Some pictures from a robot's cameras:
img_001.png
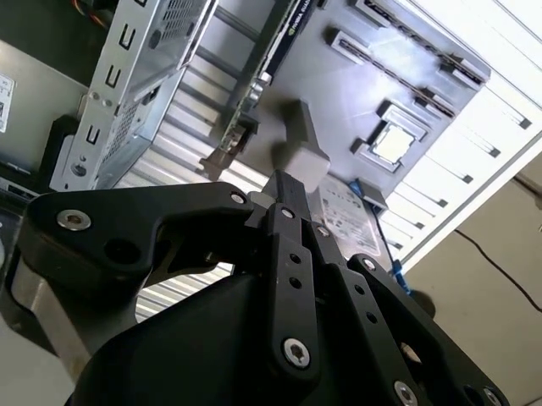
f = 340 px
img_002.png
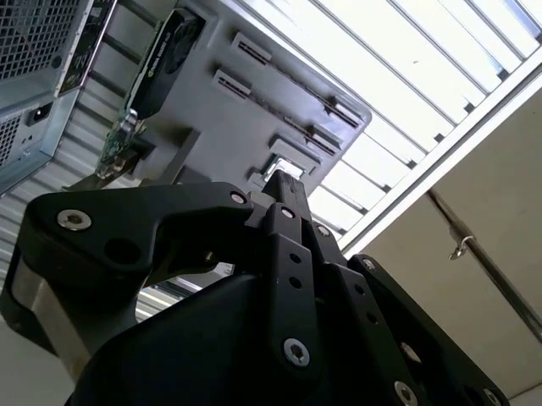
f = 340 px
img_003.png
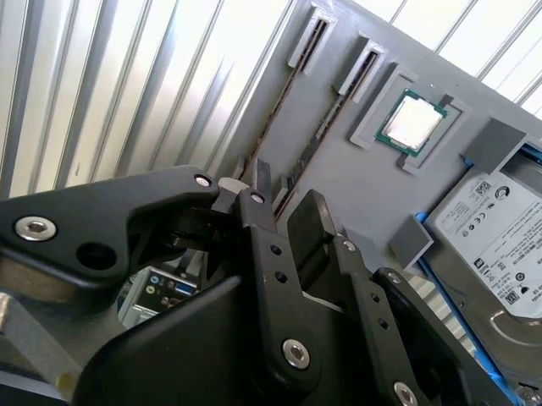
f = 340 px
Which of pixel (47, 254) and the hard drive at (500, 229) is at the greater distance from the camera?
hard drive at (500, 229)

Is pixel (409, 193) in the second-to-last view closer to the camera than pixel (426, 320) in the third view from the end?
no

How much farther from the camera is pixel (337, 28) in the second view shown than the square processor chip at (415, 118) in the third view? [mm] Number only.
80

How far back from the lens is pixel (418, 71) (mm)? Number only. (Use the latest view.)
225

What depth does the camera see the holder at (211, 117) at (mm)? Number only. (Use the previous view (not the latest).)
347

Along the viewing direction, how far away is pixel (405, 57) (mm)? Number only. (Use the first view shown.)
317

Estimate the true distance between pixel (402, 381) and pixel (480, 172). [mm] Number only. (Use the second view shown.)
1385

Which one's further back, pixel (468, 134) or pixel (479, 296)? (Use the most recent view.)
pixel (468, 134)

